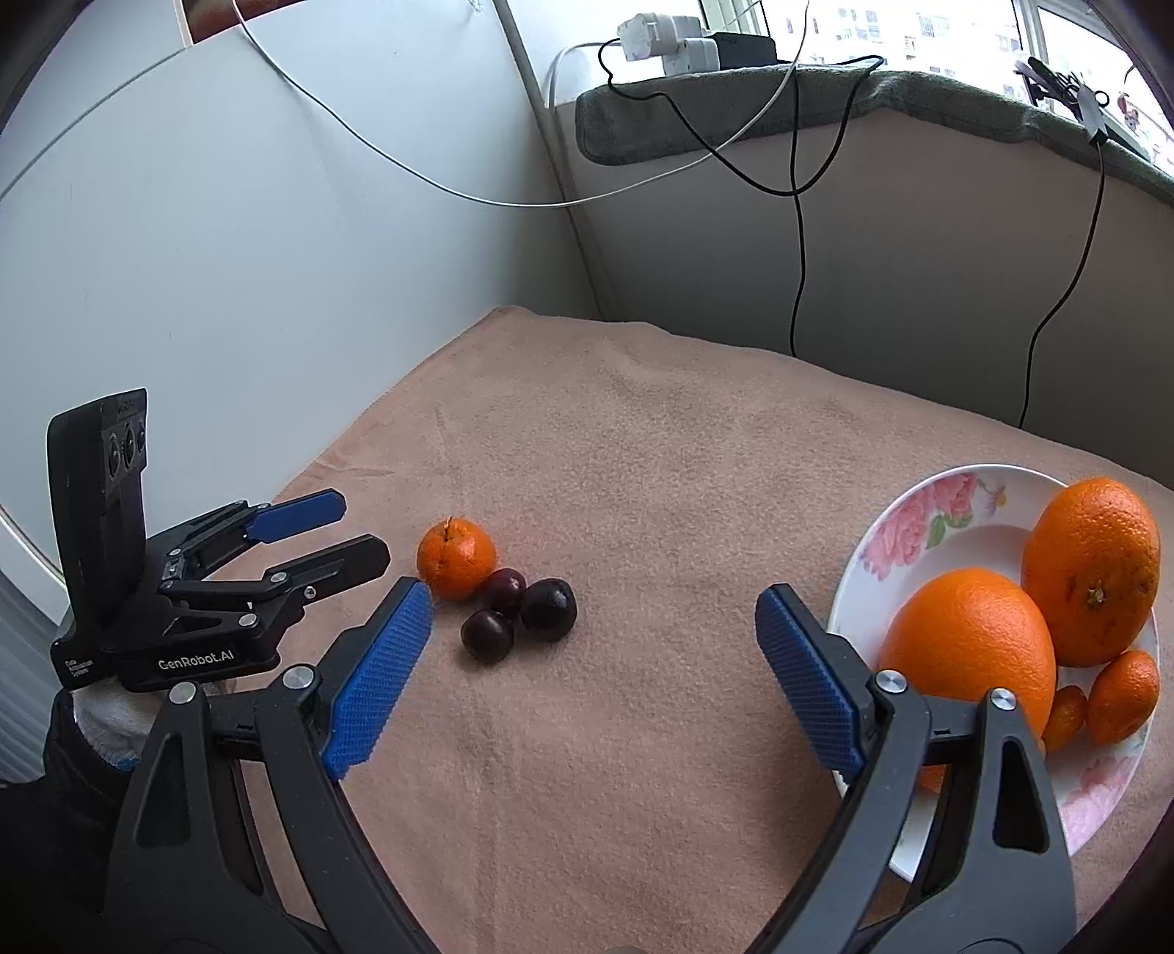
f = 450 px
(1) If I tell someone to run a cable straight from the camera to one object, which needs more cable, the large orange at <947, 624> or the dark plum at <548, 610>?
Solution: The dark plum.
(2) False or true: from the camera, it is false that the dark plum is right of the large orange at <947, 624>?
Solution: True.
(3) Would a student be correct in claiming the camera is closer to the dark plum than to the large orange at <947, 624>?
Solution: No.
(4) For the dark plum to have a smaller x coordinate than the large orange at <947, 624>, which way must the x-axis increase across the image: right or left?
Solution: Right.
